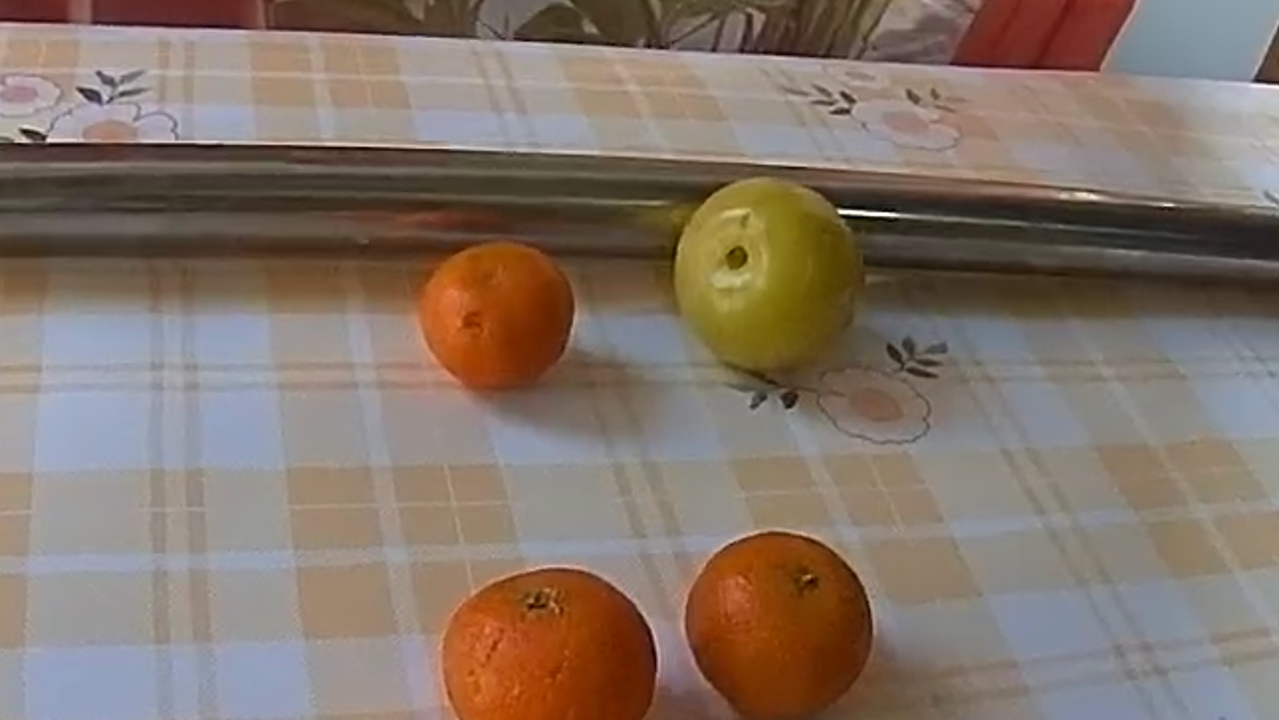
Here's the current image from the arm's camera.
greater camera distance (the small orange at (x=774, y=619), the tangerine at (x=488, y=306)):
tangerine
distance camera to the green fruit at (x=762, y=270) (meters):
0.359
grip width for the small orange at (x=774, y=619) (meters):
0.036
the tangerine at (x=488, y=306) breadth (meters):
0.037
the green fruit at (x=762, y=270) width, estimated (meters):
0.047
